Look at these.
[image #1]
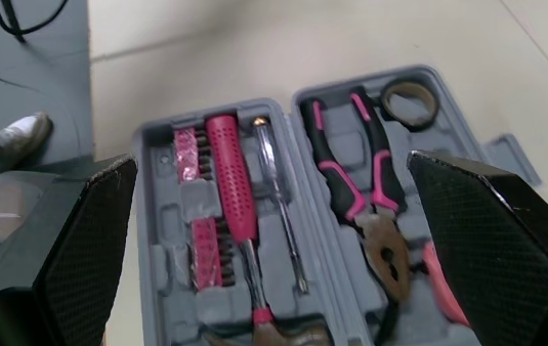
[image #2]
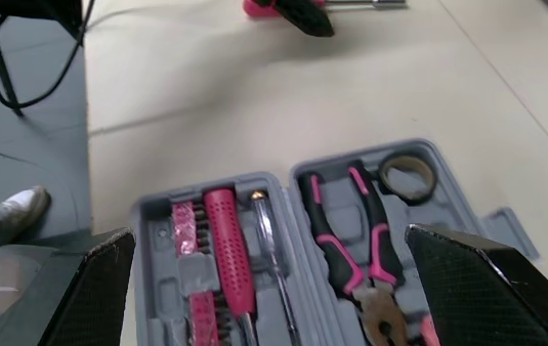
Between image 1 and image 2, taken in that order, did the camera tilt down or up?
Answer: Up.
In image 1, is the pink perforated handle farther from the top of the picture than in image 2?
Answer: No.
